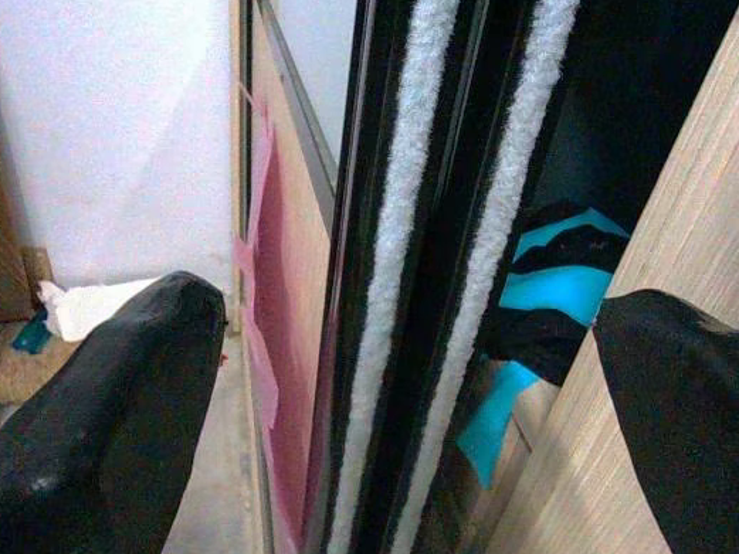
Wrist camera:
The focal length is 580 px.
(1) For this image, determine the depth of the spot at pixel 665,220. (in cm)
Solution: 27.7 cm or so.
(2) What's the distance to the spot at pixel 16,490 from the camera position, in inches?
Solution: Its depth is about 2.1 in.
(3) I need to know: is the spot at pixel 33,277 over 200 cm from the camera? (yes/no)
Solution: No
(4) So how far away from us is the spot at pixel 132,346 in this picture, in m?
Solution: Maybe 0.070 m.
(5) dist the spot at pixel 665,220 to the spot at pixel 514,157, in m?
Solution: 0.137 m
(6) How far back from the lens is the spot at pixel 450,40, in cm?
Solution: That's 16.0 cm.
